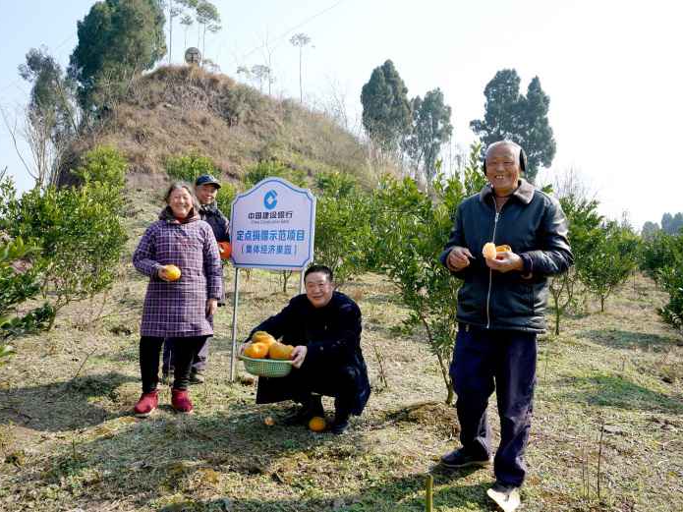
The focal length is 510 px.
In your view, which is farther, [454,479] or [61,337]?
[61,337]

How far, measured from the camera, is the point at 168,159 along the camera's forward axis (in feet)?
71.0

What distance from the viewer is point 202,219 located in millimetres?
4407

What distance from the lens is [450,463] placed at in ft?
9.64

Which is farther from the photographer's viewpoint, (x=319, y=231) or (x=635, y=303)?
(x=635, y=303)

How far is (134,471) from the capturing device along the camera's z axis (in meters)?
2.87

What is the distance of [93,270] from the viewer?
6603mm

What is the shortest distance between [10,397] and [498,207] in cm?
393

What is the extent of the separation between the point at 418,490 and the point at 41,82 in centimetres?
3433

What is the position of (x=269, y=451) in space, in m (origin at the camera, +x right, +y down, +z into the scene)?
(-0.44, 1.21, 3.16)

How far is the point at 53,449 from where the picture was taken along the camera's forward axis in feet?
10.3

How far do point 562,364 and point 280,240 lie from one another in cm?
372

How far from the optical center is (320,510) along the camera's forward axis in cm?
256

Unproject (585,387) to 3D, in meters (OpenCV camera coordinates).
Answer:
(2.36, 1.28, 5.04)

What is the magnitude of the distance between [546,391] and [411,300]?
6.30 ft

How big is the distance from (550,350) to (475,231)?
4582mm

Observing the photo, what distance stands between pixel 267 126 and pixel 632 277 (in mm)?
23538

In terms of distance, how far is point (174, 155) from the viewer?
24477 millimetres

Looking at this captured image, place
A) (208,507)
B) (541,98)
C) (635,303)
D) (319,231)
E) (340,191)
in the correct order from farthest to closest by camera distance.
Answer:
(541,98) → (340,191) → (635,303) → (319,231) → (208,507)

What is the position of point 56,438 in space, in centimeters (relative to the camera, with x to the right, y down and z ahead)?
(-187, 120, 332)

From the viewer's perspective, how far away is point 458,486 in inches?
110

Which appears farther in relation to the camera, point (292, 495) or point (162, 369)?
point (162, 369)

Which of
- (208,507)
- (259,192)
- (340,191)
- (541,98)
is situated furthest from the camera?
(541,98)
